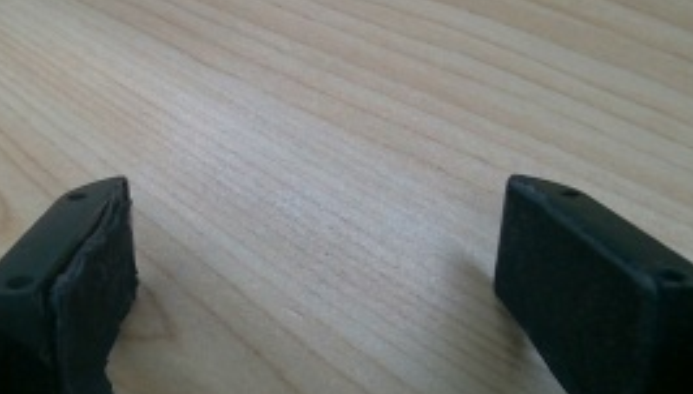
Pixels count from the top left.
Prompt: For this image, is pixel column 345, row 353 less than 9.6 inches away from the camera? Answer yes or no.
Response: yes

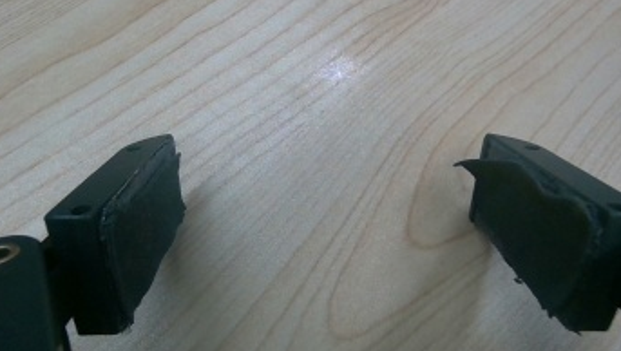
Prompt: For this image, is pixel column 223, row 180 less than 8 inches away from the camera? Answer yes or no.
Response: yes

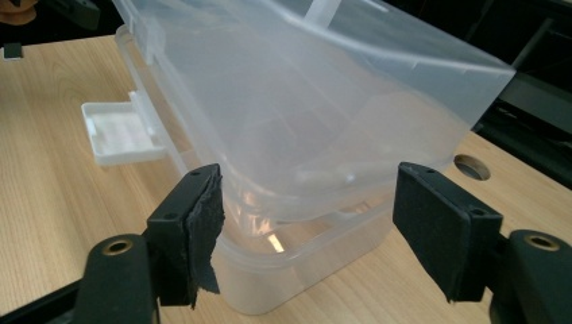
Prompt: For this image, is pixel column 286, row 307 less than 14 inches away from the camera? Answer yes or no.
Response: yes

